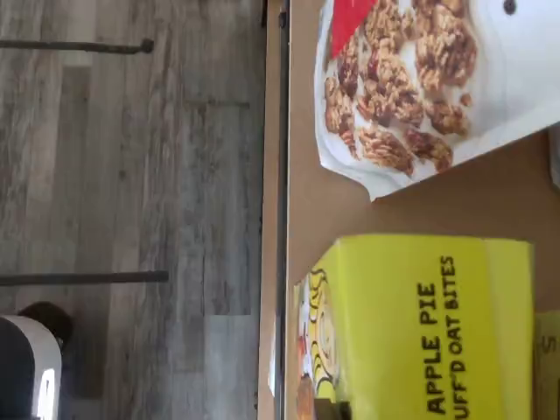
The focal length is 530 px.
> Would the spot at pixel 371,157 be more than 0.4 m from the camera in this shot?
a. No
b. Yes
a.
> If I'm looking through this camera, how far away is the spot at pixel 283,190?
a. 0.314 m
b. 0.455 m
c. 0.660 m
a.
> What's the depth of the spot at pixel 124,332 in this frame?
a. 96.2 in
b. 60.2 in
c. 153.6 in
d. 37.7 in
d.
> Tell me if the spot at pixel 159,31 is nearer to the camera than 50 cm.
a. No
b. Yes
a.
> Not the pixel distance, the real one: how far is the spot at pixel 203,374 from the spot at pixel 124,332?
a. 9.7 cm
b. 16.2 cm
b.
